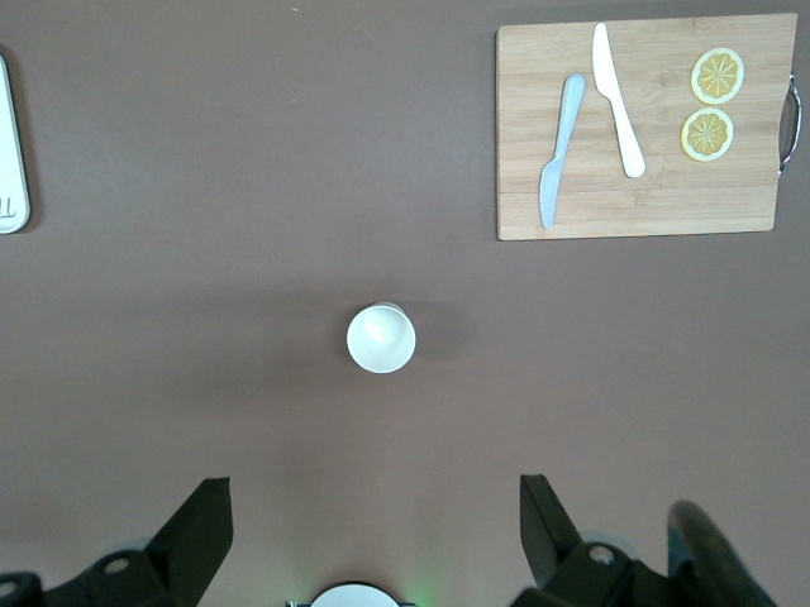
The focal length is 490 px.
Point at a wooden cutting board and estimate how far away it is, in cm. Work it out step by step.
Location: (685, 195)
Endpoints: (498, 133), (779, 122)
Apparent size = √((779 − 498)² + (133 − 122)²) = 281 px
Actual size ≈ 32.8 cm
Distance = focal length × actual size / apparent size = 490 × 32.8 / 281 = 57.2 cm
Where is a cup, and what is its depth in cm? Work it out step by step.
Location: (381, 338)
Endpoints: (362, 310), (400, 367)
Apparent size = √((400 − 362)² + (367 − 310)²) = 69 px
Actual size ≈ 8.3 cm
Distance = focal length × actual size / apparent size = 490 × 8.3 / 69 = 58.9 cm
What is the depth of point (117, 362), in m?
0.64
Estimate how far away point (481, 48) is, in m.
0.56
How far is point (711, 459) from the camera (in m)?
0.65
